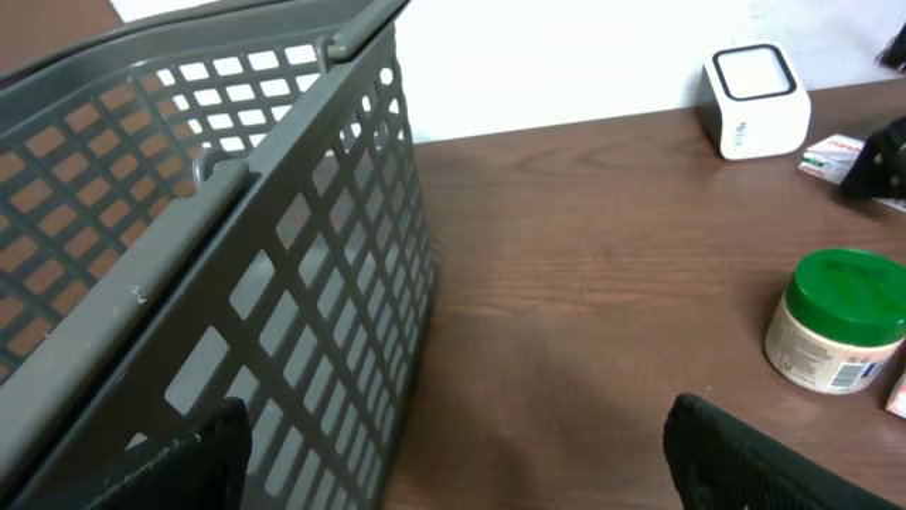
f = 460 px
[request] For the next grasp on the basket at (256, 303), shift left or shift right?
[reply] I'm going with left.
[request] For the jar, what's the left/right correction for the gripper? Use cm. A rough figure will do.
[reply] Approximately 24cm right.
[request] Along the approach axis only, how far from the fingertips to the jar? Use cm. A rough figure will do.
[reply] 16cm or so.
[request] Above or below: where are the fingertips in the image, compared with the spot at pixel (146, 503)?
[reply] The fingertips appear above the spot at pixel (146, 503) in the image.
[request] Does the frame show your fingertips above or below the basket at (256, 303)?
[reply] The fingertips appear below the basket at (256, 303) in the frame.
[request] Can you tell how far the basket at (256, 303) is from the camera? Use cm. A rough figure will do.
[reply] Roughly 16cm from the viewpoint.
